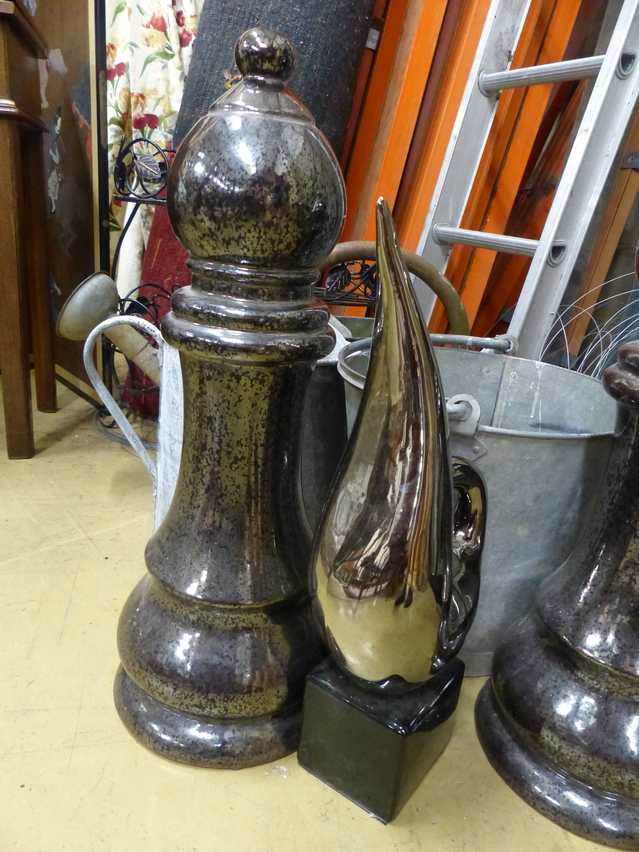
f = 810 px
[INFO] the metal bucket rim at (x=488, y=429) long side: 30.1 centimetres
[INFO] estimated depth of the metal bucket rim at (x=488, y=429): 83.5 centimetres
